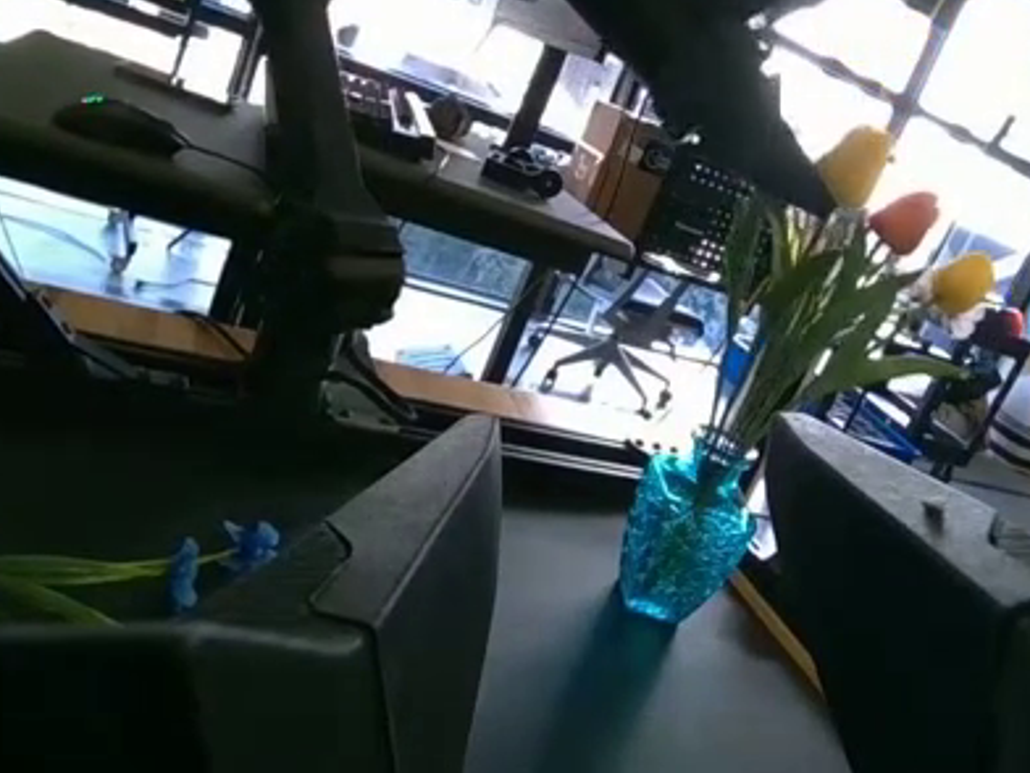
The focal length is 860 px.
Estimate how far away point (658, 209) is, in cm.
246.2
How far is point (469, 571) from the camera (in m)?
0.085
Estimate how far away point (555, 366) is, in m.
3.469
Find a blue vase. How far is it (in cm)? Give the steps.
Pixel: (692, 524)
Opposite edges: (659, 620), (720, 435)
Size in the image = sqrt((720 - 659)^2 + (620 - 435)^2) = 195 px
Actual size: about 13.1 cm
Distance = focal length * actual size / size in the image = 860 * 13.1 / 195 = 57.8 cm
